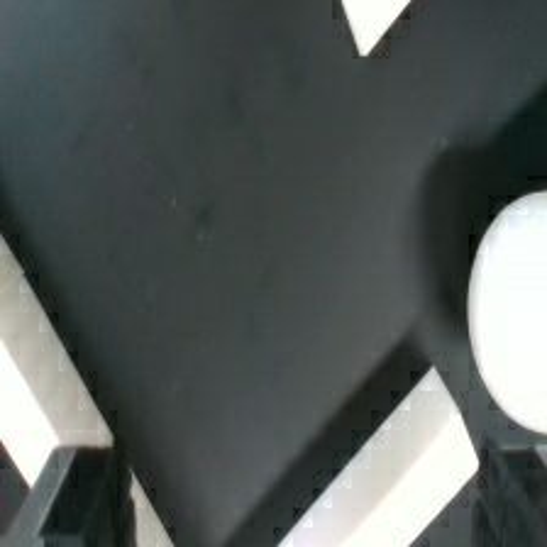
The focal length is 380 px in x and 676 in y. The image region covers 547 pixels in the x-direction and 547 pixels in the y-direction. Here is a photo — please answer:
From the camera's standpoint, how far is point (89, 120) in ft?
0.594

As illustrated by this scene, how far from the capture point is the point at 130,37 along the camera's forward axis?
176mm

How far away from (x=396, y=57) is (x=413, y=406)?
10.1cm

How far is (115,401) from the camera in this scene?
20.5 centimetres

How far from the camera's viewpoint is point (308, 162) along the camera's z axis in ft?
0.619

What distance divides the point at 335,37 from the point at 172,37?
0.248 ft

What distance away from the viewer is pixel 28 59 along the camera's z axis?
0.176 meters

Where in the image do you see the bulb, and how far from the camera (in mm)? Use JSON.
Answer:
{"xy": [514, 289], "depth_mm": 160}

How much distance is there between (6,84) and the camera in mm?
177

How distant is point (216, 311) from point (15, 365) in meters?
0.087

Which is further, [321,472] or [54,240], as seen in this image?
[321,472]

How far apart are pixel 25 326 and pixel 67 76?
0.066 meters

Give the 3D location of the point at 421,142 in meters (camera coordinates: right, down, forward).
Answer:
(0.071, -0.035, 0.190)

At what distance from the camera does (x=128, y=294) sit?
0.195 meters

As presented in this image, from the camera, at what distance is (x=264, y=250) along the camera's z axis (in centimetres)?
19.5

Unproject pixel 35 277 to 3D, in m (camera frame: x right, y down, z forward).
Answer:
(-0.120, 0.002, 0.192)

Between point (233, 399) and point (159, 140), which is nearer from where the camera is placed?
point (159, 140)
